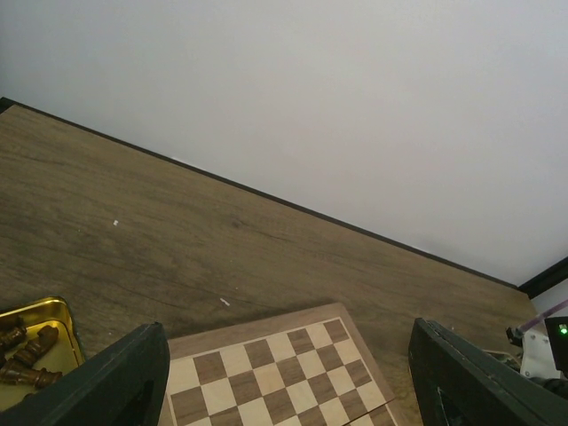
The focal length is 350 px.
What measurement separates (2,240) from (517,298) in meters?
0.96

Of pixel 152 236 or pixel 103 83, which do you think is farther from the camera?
pixel 103 83

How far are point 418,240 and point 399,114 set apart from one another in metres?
0.32

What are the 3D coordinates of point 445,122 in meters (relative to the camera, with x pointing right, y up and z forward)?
(0.264, 0.157, 0.575)

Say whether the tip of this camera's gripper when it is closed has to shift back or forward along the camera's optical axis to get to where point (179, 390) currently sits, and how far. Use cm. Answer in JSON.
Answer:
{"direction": "forward", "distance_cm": 24.6}

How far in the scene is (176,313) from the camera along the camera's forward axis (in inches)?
16.51

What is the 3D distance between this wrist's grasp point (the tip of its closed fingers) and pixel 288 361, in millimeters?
348

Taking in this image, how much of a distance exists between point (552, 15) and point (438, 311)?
487 millimetres

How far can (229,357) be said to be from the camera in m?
0.39

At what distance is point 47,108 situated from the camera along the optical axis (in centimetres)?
56.6

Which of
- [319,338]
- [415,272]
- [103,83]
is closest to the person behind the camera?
[319,338]

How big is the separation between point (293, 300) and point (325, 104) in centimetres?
31.1

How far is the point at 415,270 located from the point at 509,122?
31.3cm

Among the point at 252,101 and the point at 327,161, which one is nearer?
the point at 252,101

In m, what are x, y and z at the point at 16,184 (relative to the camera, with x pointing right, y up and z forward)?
(-0.349, 0.041, 0.442)

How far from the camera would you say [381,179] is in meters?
0.66

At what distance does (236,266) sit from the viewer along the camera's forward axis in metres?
0.51

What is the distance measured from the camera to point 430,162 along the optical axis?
2.071 ft

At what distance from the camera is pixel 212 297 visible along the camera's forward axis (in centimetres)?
45.6

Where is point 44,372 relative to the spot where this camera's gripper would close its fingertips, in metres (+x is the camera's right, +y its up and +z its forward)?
(-0.220, -0.106, 0.215)

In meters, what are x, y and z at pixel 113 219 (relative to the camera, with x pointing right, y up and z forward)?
(-0.237, -0.005, 0.470)

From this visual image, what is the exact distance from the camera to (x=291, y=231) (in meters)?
0.61

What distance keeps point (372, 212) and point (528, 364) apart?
0.36 meters

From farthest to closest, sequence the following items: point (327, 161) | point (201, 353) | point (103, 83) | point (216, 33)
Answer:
point (327, 161) → point (103, 83) → point (216, 33) → point (201, 353)

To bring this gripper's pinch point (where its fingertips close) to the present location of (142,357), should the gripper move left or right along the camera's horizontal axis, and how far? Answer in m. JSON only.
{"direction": "left", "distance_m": 0.034}

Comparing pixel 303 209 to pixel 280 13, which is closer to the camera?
pixel 280 13

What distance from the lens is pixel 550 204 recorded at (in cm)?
69.5
